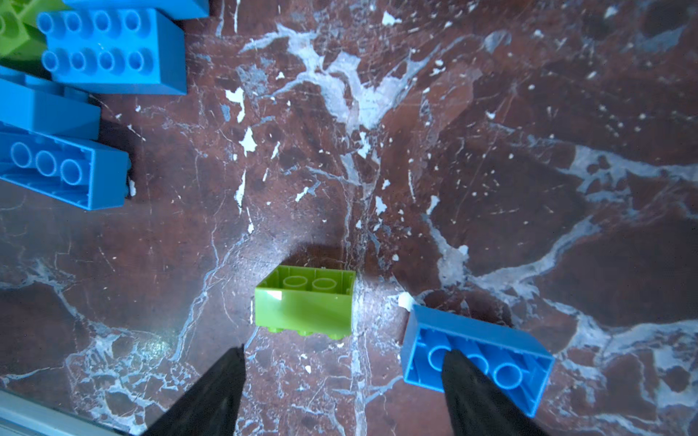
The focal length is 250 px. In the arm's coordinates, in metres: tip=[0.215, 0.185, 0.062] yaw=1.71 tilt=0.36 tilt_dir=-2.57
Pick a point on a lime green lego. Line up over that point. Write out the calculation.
Lime green lego: at (301, 297)
Going straight down, the gripper lands at: (344, 326)
Offset right in the picture ≈ -0.021 m
Offset up in the picture ≈ 0.012 m
Picture right, in the arm's axes = (cos(yaw), sin(yaw)) = (cos(1.71), sin(1.71)) = (-0.139, 0.990)
Picture up, in the arm's axes = (-sin(yaw), cos(yaw)) = (-0.990, -0.139)
Move = offset right × picture right + offset up × picture up = -0.021 × (-0.139, 0.990) + 0.012 × (-0.990, -0.139) = (-0.009, -0.022) m
Target = tip + move = (0.215, 0.185) + (-0.009, -0.022) = (0.206, 0.163) m
Distance to move = √((-0.009)² + (-0.022)²) = 0.024 m
Lined up to begin with (within 0.02 m)? 0.024 ≥ 0.02, so no
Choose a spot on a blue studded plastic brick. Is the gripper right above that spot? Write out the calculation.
Blue studded plastic brick: at (505, 351)
Going straight down, the gripper lands at: (344, 326)
Offset right in the picture ≈ 0.079 m
Offset up in the picture ≈ -0.017 m
Picture right, in the arm's axes = (cos(yaw), sin(yaw)) = (cos(1.71), sin(1.71)) = (-0.139, 0.990)
Picture up, in the arm's axes = (-sin(yaw), cos(yaw)) = (-0.990, -0.139)
Move = offset right × picture right + offset up × picture up = 0.079 × (-0.139, 0.990) + (-0.017) × (-0.990, -0.139) = (0.006, 0.081) m
Target = tip + move = (0.215, 0.185) + (0.006, 0.081) = (0.221, 0.266) m
Distance to move = √(0.006² + 0.081²) = 0.081 m
Lined up (within 0.02 m)? 0.081 ≥ 0.02, so no
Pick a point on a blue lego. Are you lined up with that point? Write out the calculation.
Blue lego: at (61, 118)
Going straight down, the gripper lands at: (344, 326)
Offset right in the picture ≈ -0.155 m
Offset up in the picture ≈ 0.095 m
Picture right, in the arm's axes = (cos(yaw), sin(yaw)) = (cos(1.71), sin(1.71)) = (-0.139, 0.990)
Picture up, in the arm's axes = (-sin(yaw), cos(yaw)) = (-0.990, -0.139)
Move = offset right × picture right + offset up × picture up = -0.155 × (-0.139, 0.990) + 0.095 × (-0.990, -0.139) = (-0.073, -0.167) m
Target = tip + move = (0.215, 0.185) + (-0.073, -0.167) = (0.142, 0.018) m
Distance to move = √((-0.073)² + (-0.167)²) = 0.182 m
Lined up (within 0.02 m)? 0.182 ≥ 0.02, so no
